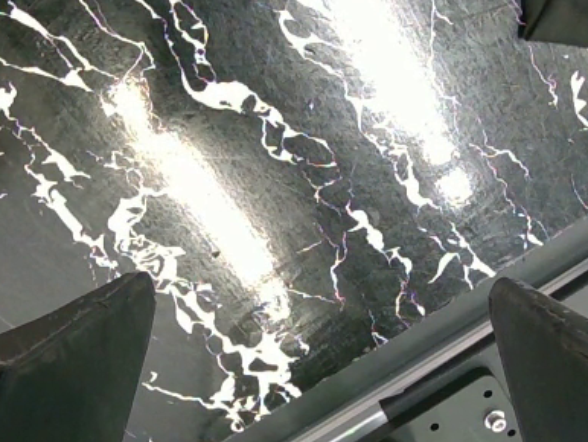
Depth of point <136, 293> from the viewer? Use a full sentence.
From where the picture was taken, point <136, 293> is about 5.5 inches away.
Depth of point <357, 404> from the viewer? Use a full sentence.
From where the picture was taken, point <357, 404> is about 15.3 inches away.
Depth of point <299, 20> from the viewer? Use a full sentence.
From where the picture was taken, point <299, 20> is about 11.4 inches away.
